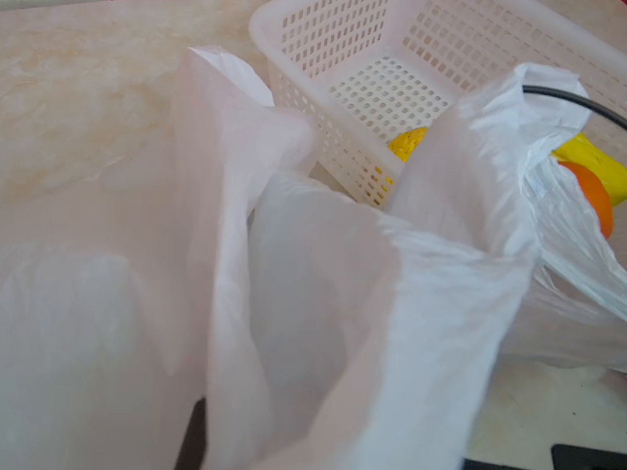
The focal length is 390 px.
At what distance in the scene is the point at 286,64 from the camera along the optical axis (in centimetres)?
32.0

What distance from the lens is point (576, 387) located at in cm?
38.2

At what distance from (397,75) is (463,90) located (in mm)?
73

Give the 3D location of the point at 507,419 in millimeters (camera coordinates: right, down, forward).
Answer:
(135, 125, 354)

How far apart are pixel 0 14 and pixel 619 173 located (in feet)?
2.233

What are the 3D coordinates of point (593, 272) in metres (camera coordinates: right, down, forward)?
(0.130, 0.015, 0.236)

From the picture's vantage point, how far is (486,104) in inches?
7.64

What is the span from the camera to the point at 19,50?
0.377 m

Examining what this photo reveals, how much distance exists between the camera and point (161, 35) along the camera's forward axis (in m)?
0.442

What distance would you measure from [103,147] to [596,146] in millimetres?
478

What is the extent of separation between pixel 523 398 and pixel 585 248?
0.561ft

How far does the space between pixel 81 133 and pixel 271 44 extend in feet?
0.690

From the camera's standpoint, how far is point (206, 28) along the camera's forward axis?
466mm

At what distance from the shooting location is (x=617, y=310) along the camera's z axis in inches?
9.22

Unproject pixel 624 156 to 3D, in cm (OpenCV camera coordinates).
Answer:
(27.5, -7.2, 44.3)

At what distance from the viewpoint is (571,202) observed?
0.236m

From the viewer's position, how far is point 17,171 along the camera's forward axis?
1.047 feet

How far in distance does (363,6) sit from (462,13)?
0.106 m
